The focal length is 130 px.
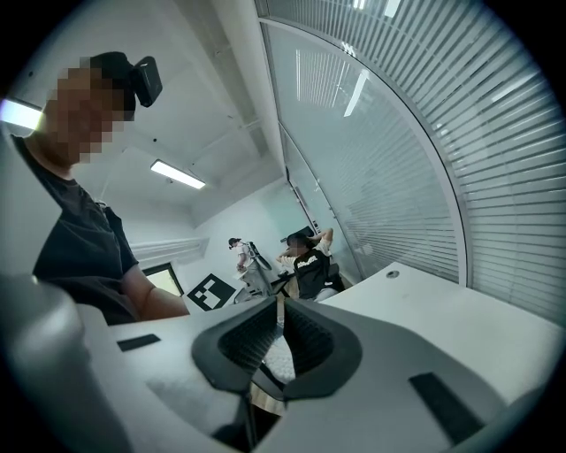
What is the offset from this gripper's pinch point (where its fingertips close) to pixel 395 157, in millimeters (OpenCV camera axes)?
(401, -311, 247)

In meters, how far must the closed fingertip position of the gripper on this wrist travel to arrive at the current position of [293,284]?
3.06

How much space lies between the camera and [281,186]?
336.6cm

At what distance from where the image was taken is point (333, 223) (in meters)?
1.42

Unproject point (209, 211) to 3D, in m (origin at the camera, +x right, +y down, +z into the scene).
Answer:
(-2.139, -0.563, 3.559)

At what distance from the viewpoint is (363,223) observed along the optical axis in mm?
811

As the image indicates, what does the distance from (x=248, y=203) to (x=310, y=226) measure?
1712 mm

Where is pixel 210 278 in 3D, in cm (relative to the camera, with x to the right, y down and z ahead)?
(-10.8, 7.1, 18.0)

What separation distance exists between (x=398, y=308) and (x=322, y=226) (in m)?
1.74

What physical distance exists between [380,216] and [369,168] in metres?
0.25

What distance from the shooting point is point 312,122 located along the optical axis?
29.29 inches

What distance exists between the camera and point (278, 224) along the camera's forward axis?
3352 mm

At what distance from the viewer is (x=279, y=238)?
10.969ft

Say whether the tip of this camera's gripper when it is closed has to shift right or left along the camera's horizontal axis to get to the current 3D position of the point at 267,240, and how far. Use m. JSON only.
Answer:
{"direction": "left", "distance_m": 0.395}

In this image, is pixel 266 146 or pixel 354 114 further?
pixel 266 146

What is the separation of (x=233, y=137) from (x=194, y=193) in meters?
1.98

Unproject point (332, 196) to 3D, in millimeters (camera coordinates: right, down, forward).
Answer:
(432, -293, 1109)

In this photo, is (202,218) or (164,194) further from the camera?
(202,218)

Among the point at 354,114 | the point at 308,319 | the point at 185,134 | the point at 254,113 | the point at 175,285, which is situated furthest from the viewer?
the point at 175,285

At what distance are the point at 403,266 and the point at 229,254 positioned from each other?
3.62 m

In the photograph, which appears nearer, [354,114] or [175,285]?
[354,114]

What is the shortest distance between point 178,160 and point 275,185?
2302 mm

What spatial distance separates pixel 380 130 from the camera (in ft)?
1.14

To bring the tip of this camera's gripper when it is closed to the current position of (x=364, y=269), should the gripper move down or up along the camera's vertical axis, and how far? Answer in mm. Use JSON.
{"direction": "down", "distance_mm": 309}

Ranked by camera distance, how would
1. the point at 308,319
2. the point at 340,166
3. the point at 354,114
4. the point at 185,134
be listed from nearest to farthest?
the point at 308,319
the point at 354,114
the point at 340,166
the point at 185,134

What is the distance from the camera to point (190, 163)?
2206 mm

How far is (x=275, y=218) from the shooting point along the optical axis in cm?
336.0
